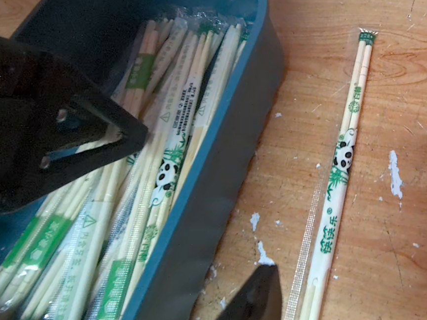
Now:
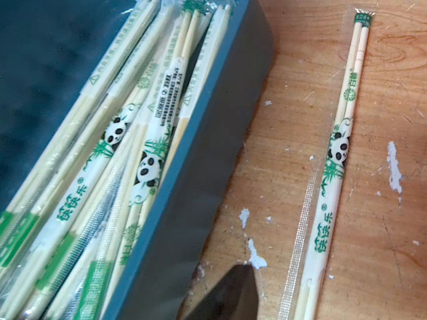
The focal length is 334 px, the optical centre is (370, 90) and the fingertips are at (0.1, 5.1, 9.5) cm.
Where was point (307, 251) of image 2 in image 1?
[313, 253]
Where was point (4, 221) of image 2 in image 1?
[32, 225]
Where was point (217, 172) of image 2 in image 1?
[232, 177]
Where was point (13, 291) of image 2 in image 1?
[41, 289]
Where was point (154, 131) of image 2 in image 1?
[171, 139]
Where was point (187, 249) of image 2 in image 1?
[202, 248]
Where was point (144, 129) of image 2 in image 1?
[161, 138]
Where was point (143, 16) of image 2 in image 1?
[160, 36]
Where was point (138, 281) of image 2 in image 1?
[157, 278]
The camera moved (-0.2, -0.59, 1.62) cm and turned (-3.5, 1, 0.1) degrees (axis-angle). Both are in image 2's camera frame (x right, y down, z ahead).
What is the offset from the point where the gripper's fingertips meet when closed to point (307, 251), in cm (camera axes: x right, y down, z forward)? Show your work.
Match in image 1: (313, 253)
Lens distortion: small
With the camera's turn undone = (313, 253) rotated by (3.5, -1, -0.1) degrees = (309, 229)
Parallax in y = 229 − 251 = -22 px
Pixels from centre = 229 − 90 = 139 px
Depth = (focal length × move down − pixels from centre × move ahead) ÷ parallax = (334 × (-0.59) − 139 × 1.62) ÷ (-22) = (-197.06 − 225.18) ÷ (-22) = -422.24 ÷ (-22) = 19.2 cm
Right of the camera ≈ -3.6 cm
Down from the camera ≈ 8.7 cm
From the fingertips = (right, down, depth) − fingertips = (-3.6, 8.7, 19.2) − (0.1, 5.1, 9.5) = (-3.7, 3.6, 9.7) cm
Would closing now pinch that exact spot? no
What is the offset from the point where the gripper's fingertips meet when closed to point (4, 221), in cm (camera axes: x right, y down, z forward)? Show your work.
Match in image 1: (32, 225)
Lens distortion: small
With the camera's turn undone = (32, 225) rotated by (3.5, -1, -0.1) degrees = (28, 205)
Parallax in x = 28 − 4 = 24 px
Pixels from centre = 28 − 370 = -342 px
Depth = (focal length × move right − pixels from centre × move ahead) ÷ parallax = (334 × (-0.2) − (-342) × 1.62) ÷ 24 = (-66.8 − (-554.04)) ÷ 24 = 487.24 ÷ 24 = 20.3 cm
Right of the camera ≈ -22.3 cm
Down from the camera ≈ 7.5 cm
From the fingertips = (right, down, depth) − fingertips = (-22.3, 7.5, 20.3) − (0.1, 5.1, 9.5) = (-22.4, 2.4, 10.8) cm
Would closing now pinch that exact spot? no
